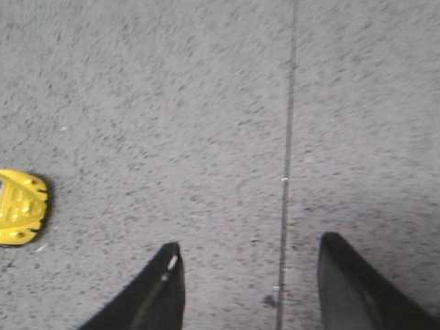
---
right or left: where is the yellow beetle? Left
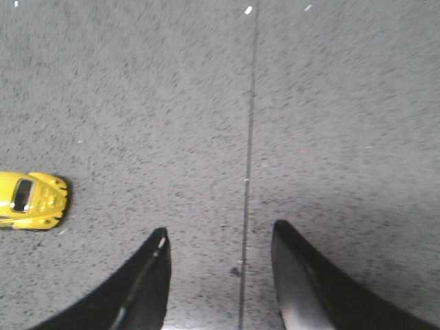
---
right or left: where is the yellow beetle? Left
